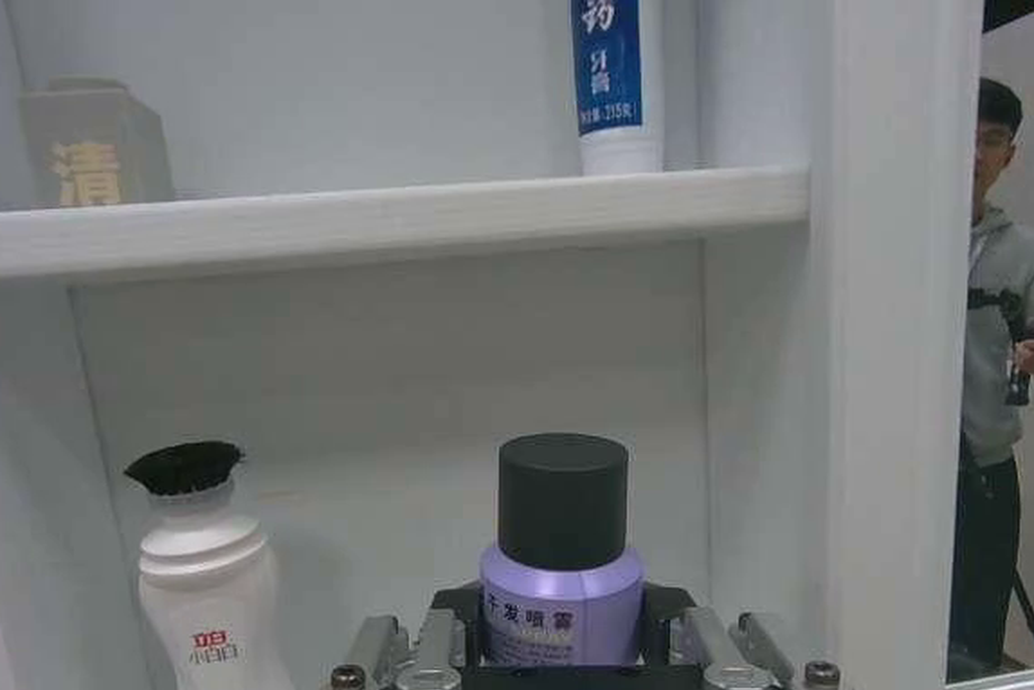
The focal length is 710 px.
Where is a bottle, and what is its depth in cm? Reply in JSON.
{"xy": [618, 35], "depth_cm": 26.6}
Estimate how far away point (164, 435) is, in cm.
29.8
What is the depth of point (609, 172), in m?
0.280
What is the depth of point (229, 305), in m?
0.292
